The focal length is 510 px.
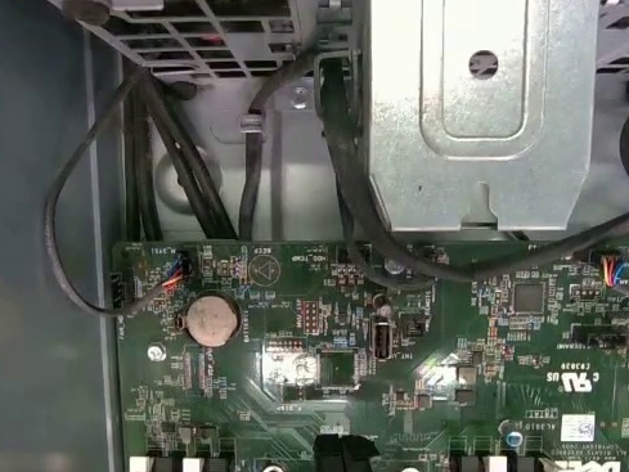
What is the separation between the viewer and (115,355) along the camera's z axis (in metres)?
0.203

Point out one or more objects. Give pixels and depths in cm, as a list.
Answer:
- metal drive cage (480, 90): 11.2 cm

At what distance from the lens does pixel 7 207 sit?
13.9 centimetres

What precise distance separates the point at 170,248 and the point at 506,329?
0.443 feet

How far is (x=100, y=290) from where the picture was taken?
0.634ft

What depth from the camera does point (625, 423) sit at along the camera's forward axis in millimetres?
199

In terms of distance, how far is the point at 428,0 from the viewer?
0.364 ft

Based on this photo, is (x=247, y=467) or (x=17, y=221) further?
(x=247, y=467)

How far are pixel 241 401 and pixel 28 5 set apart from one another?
0.154 meters

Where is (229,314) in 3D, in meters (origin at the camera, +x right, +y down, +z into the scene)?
(-0.032, 0.030, 0.194)

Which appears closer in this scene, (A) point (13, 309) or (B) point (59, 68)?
(A) point (13, 309)

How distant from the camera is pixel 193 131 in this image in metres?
0.211

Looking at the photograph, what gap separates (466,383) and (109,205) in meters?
0.158

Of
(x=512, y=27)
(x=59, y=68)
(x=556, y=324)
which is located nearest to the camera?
(x=512, y=27)

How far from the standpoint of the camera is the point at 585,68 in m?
0.111

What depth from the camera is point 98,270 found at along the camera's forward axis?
19.2cm

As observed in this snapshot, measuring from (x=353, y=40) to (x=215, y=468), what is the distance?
157 mm

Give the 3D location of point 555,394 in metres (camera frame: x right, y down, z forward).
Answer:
(0.095, 0.063, 0.199)
